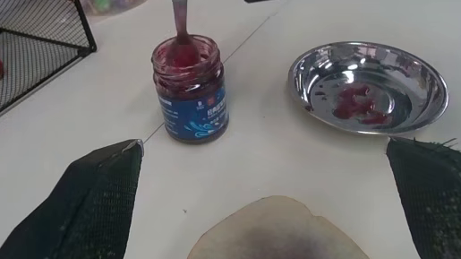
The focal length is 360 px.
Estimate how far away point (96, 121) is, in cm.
34.4
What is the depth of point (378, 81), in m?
0.350
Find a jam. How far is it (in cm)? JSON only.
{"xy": [189, 90], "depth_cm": 27.1}
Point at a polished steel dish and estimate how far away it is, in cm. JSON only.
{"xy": [362, 87], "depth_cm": 34.8}
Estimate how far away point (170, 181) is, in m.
0.282
